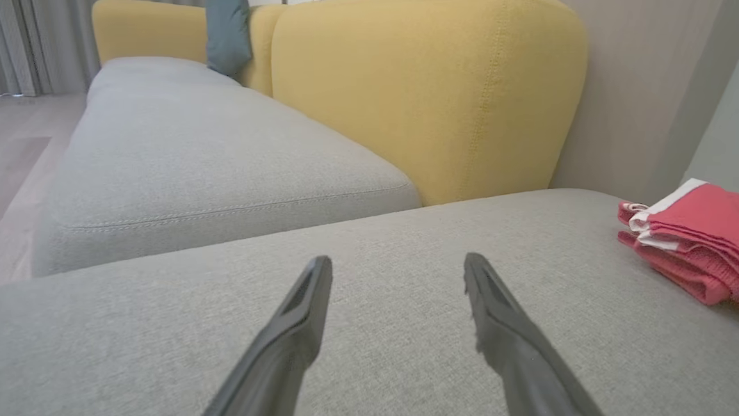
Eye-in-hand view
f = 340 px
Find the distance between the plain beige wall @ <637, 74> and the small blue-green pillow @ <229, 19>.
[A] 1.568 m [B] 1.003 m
[A] 1.568 m
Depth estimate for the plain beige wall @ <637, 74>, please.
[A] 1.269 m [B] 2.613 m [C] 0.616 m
[C] 0.616 m
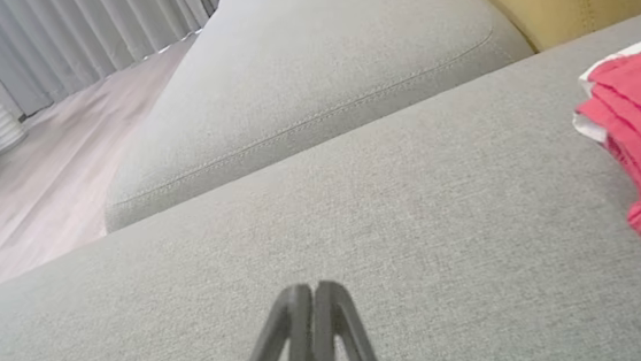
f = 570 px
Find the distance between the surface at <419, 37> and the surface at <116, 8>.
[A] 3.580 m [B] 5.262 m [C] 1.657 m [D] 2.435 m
[A] 3.580 m
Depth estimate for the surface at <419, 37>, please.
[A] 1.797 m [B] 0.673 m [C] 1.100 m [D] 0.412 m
[B] 0.673 m
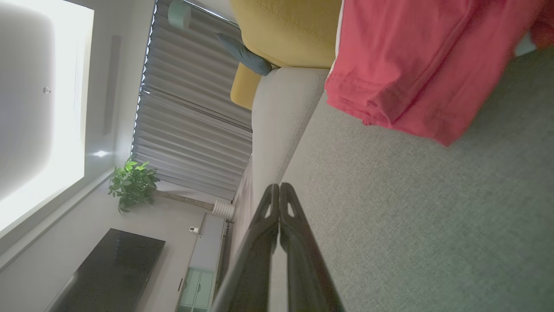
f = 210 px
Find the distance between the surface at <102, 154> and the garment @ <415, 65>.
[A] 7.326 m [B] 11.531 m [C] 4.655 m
[C] 4.655 m
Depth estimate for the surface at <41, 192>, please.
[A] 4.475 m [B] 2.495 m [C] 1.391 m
[B] 2.495 m
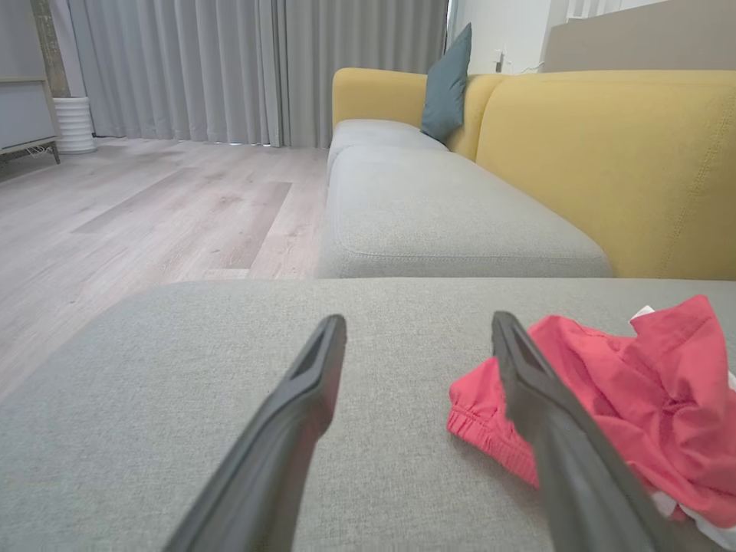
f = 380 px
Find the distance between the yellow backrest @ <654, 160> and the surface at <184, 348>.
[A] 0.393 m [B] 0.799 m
[B] 0.799 m
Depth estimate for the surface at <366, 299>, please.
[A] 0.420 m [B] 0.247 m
[A] 0.420 m
